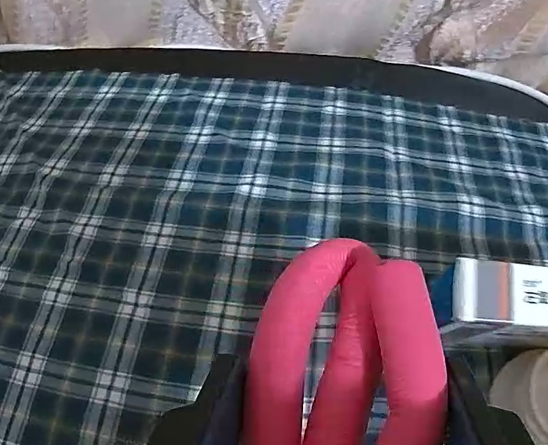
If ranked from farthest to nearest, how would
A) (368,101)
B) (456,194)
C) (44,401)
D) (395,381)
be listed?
(368,101) > (456,194) > (44,401) > (395,381)

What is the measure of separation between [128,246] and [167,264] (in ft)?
0.07

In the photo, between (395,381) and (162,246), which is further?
(162,246)

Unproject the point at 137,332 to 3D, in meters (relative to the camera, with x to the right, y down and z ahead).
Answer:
(-0.057, 0.045, 0.191)

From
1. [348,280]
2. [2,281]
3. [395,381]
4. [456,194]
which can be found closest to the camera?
[395,381]

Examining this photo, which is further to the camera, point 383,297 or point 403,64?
point 403,64

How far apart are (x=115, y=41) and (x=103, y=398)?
0.28m

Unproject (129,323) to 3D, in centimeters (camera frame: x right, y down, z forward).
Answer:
(-6.1, 4.2, 19.4)

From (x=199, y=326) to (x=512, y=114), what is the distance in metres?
0.26

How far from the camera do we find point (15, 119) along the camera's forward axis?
28.8 centimetres

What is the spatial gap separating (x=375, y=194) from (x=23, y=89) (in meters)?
0.26

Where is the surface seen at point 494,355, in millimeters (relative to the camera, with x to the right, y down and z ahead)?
(93, 57, 186)

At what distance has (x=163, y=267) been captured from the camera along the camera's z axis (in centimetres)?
21.4

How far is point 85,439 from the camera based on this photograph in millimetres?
159

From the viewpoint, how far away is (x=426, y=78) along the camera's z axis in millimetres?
329

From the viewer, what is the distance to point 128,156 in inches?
10.42

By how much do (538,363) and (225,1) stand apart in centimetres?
30.1

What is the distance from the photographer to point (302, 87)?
1.036 ft

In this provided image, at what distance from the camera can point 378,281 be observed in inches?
4.57

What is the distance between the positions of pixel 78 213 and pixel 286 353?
16.7 centimetres

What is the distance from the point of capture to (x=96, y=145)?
27.1cm

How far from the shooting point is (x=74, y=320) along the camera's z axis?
0.19 meters
